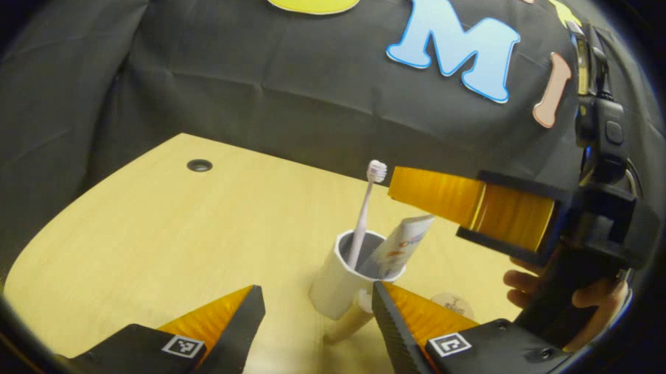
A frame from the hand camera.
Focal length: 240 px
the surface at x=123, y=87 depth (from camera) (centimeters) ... 58.6
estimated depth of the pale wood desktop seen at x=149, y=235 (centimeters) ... 26.8
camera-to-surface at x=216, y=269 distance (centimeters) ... 27.2
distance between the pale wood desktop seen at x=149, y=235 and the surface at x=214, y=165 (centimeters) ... 27.8
